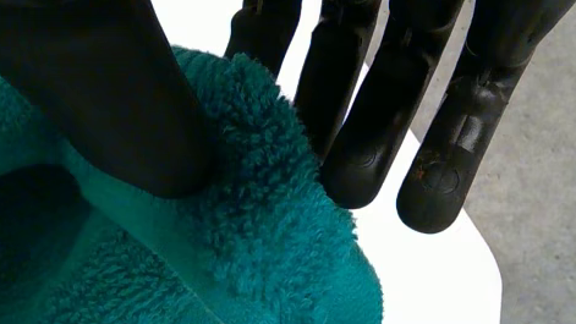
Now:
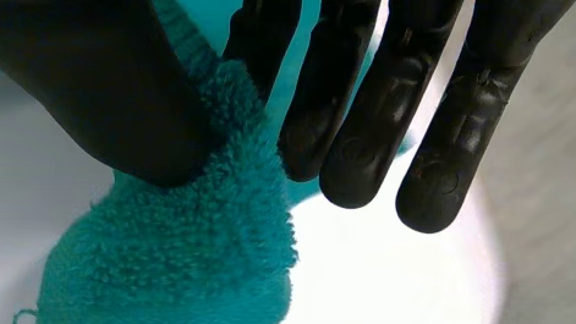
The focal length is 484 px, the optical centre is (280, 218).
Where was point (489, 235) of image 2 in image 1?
[473, 226]
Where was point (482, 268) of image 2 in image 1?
[473, 259]
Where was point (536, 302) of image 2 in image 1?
[537, 278]
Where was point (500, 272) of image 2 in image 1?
[494, 258]
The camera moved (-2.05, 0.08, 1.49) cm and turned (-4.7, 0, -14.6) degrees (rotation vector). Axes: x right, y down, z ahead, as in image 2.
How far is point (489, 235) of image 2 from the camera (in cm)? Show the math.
Same point in image 1: (473, 226)
Lens distortion: small
Without the rotation = (473, 226) rotated by (4.7, 0, 14.6) degrees = (469, 235)
Disparity in x = 469 - 489 = -20 px
Pixels from centre = 469 - 280 = 189 px
Depth = (focal length * move right - pixels from centre * move ahead) / disparity = (484 * (-2.05) - 189 * 1.49) / (-20) = (-992.2 - 281.61) / (-20) = -1273.81 / (-20) = 63.7 cm
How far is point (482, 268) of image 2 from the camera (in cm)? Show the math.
Same point in image 1: (473, 259)
Lens distortion: small
Without the rotation = (473, 259) rotated by (4.7, 0, 14.6) degrees = (460, 267)
Disparity in x = 460 - 482 = -22 px
Pixels from centre = 460 - 280 = 180 px
Depth = (focal length * move right - pixels from centre * move ahead) / disparity = (484 * (-2.05) - 180 * 1.49) / (-22) = (-992.2 - 268.2) / (-22) = -1260.4 / (-22) = 57.3 cm
